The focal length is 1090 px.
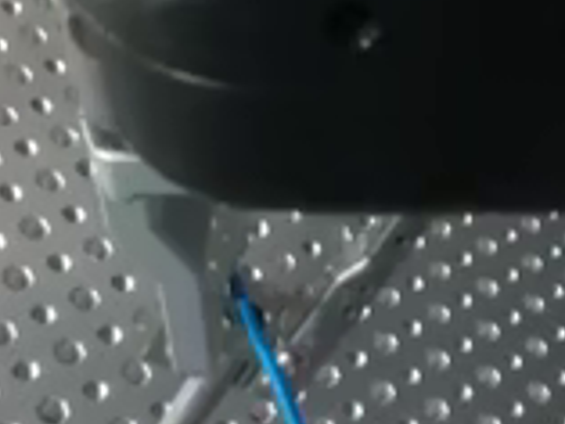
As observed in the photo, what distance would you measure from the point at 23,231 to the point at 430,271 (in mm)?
144

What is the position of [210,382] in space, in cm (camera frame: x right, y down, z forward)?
(-1.4, 3.3, 20.8)

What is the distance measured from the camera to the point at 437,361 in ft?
1.223

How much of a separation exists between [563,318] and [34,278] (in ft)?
0.641

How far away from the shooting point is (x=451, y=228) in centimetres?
41.2

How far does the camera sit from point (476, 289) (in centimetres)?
39.7

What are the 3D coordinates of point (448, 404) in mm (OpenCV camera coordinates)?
(55, 64, 359)

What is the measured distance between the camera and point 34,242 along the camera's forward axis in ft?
1.104

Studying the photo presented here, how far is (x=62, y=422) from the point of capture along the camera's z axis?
30.4 centimetres

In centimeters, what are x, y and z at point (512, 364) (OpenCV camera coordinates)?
(8.2, 5.5, 38.5)

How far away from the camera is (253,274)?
1.189 feet

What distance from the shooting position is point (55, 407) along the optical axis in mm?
308

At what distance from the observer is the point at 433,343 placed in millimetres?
373

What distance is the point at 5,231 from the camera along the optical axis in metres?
0.335
